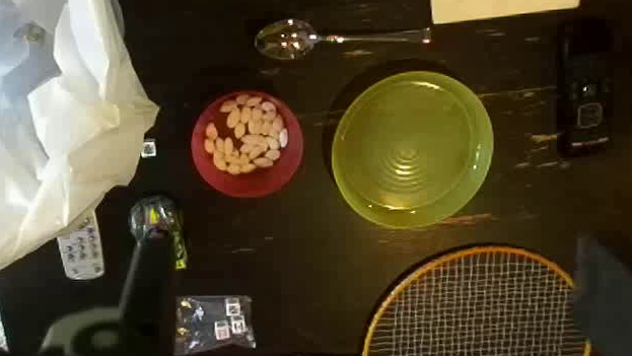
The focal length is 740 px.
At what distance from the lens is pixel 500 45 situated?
847 millimetres

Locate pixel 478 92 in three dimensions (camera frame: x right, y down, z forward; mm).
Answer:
(180, -96, 862)

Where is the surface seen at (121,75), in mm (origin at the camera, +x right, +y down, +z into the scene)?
(-151, -79, 562)

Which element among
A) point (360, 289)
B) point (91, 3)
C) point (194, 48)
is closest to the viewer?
point (91, 3)

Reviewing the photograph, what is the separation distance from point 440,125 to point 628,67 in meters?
0.217

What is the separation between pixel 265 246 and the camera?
89.0 cm

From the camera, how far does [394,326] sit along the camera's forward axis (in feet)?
3.091

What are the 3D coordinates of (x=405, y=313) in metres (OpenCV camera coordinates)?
(0.108, 0.169, 0.939)

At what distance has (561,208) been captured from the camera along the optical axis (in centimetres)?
92.3

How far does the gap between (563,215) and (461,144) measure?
0.530ft

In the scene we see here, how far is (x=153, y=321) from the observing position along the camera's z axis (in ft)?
0.411

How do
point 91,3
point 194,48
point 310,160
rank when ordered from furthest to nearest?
point 310,160 > point 194,48 > point 91,3

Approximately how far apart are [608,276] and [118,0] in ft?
2.319

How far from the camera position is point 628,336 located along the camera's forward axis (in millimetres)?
145

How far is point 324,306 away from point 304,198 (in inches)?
5.78

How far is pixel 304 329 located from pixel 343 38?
0.363 meters

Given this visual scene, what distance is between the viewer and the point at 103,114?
0.543 meters

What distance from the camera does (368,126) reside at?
85.3 cm

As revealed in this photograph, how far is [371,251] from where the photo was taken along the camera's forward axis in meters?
0.911

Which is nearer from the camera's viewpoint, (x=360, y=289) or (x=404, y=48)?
(x=404, y=48)

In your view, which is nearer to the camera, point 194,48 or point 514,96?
point 194,48

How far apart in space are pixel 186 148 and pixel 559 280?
48.4 cm

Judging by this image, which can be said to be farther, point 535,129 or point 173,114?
point 535,129
